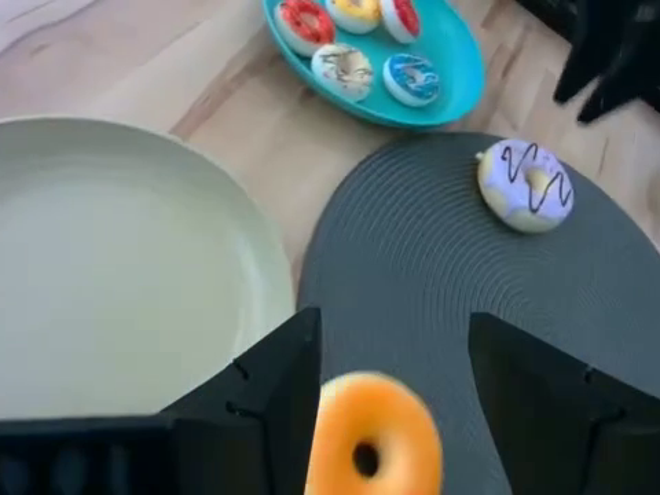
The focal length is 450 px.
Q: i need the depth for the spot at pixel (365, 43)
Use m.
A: Around 0.384 meters.
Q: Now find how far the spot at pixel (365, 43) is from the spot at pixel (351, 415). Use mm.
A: Around 308 millimeters.
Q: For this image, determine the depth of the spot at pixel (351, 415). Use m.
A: Around 0.222 meters.
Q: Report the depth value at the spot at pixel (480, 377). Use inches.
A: Around 3.8 inches.
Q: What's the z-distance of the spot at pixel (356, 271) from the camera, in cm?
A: Around 28.8 centimeters.
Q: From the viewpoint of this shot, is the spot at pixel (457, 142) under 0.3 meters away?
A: Nope.
